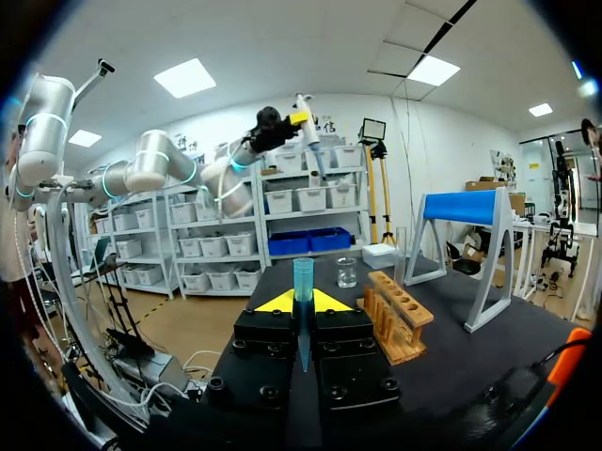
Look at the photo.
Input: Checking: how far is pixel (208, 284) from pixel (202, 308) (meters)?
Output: 0.341 m
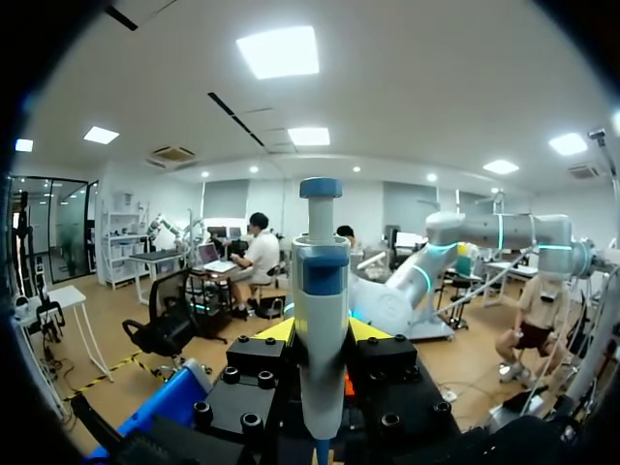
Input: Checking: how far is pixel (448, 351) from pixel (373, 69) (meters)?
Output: 2.893 m
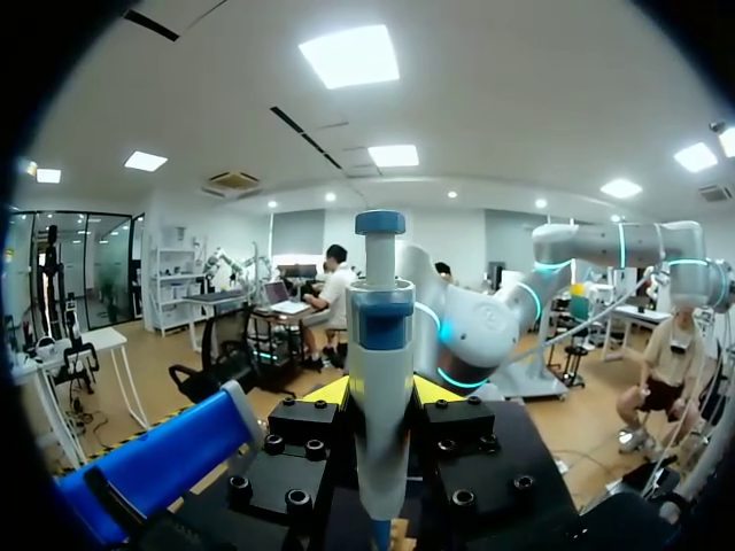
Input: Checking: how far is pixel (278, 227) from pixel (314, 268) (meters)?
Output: 1.629 m
